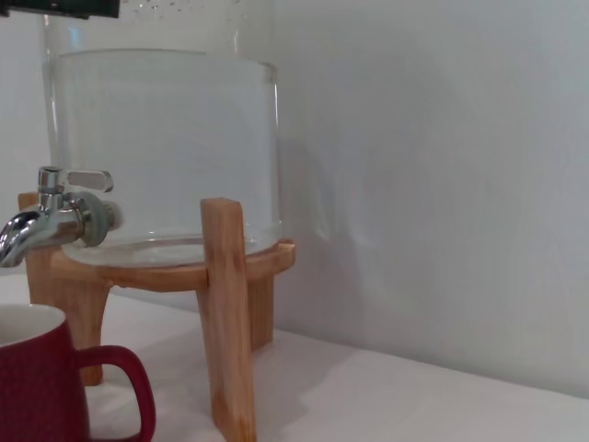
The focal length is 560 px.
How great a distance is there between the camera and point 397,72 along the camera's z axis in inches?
17.09

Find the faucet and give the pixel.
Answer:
(53, 220)

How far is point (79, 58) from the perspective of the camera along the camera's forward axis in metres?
0.33

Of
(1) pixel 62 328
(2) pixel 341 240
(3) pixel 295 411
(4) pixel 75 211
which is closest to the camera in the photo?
(1) pixel 62 328

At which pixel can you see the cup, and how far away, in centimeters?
[40,388], 26.7 centimeters

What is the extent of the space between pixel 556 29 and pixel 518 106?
0.05 m

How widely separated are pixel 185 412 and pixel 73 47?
243mm

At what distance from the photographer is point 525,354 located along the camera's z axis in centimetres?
42.1

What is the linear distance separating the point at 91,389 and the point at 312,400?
6.55 inches

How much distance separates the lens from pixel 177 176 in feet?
1.10

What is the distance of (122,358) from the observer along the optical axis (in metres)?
0.29

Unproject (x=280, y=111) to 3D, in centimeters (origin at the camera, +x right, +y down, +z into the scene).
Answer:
(-1.9, -10.1, 50.3)

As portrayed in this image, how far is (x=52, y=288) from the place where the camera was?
1.338 ft

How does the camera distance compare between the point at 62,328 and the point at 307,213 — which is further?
the point at 307,213

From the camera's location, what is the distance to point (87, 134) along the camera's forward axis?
33.4 cm

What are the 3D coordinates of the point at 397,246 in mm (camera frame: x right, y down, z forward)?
(80, 19, 463)

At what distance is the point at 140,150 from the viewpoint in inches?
13.05

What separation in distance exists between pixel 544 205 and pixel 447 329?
12.5 centimetres

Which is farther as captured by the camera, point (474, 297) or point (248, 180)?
point (474, 297)
